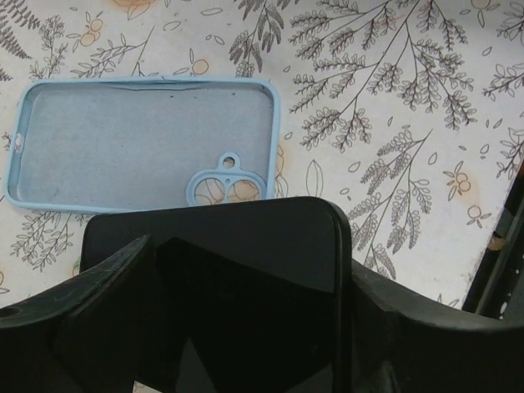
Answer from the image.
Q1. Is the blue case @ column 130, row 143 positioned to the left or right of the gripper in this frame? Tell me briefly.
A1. Left!

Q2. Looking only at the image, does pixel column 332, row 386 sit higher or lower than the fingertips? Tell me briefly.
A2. Pixel column 332, row 386 is lower in the image.

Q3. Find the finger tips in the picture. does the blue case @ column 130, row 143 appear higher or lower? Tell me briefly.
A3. In the picture, the blue case @ column 130, row 143 appears higher than the finger tips.

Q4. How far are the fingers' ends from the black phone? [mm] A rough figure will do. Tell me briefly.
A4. Around 35 millimeters, I'd say.

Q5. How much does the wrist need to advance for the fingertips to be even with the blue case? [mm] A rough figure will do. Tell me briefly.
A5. 73 millimeters more.

